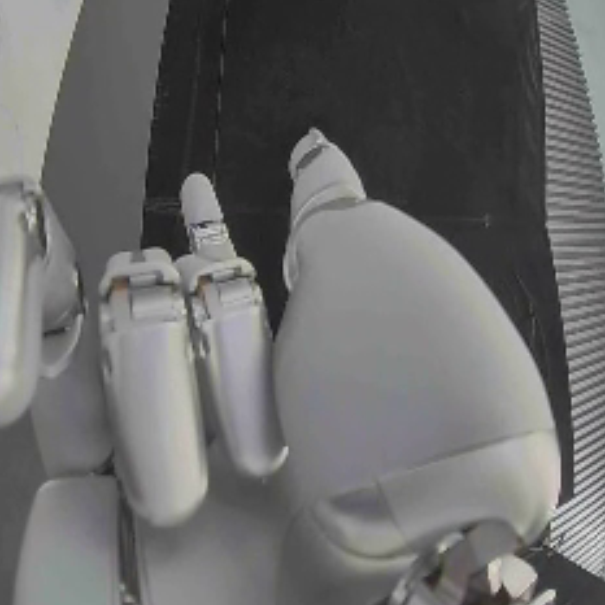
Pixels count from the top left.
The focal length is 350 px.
- Now determine: the spot at pixel 533,170 or the spot at pixel 362,27, which is farther from the camera? Format: JSON
- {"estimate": "spot at pixel 533,170"}
- Depth estimate for the spot at pixel 598,102, please. Measure in inches. Format: JSON
- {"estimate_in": 47.6}
- Which is the closer of the two, the spot at pixel 128,6 or the spot at pixel 528,196? Format: JSON
- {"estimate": "spot at pixel 128,6"}
